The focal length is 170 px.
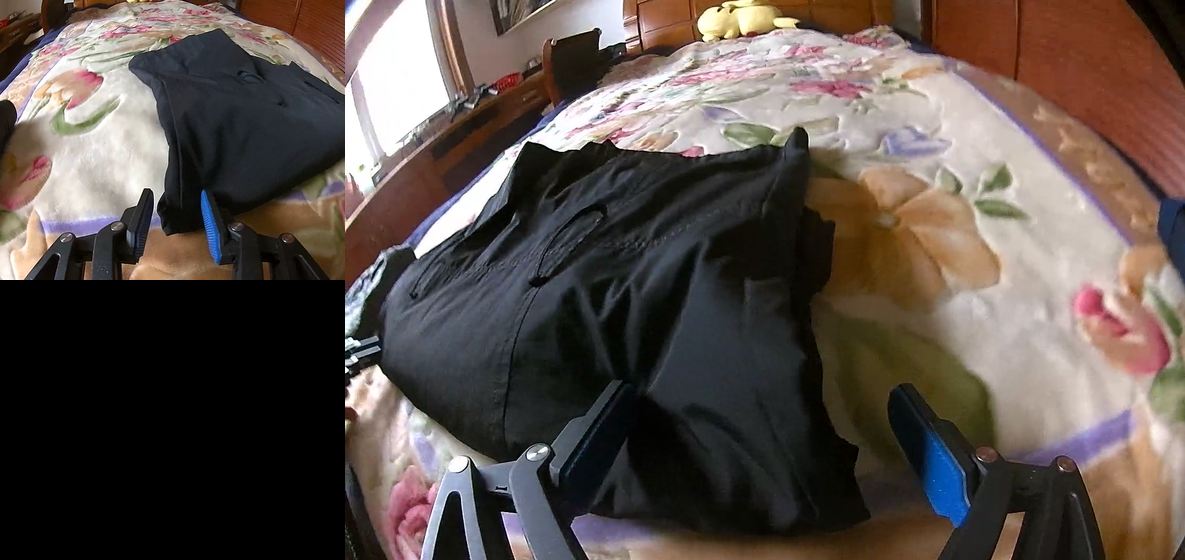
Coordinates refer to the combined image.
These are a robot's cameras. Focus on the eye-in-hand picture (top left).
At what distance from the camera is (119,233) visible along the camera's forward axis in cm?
6.9

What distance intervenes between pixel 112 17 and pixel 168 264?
120.9 centimetres

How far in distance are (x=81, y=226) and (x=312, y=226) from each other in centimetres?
20.9

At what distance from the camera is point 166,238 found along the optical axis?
0.372 feet

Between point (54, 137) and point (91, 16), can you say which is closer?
point (54, 137)

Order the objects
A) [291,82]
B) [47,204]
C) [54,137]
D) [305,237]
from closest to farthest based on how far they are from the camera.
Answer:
[305,237]
[47,204]
[54,137]
[291,82]

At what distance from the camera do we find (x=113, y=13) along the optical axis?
3.056ft

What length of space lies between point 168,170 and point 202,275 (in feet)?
0.28

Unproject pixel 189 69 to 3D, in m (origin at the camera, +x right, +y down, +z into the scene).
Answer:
(0.024, -0.103, 0.237)

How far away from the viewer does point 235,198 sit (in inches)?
4.79

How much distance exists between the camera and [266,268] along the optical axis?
3.38 inches

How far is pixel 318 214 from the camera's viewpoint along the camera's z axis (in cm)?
11.6

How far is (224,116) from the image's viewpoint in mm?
161

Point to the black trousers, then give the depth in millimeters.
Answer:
(238, 120), 159 millimeters

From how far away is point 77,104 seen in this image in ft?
0.73

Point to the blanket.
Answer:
(92, 143)

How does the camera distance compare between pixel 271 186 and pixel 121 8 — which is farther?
pixel 121 8

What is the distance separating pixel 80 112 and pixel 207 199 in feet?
0.66

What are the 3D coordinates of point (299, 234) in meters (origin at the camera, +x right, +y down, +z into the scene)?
(0.114, 0.083, 0.105)
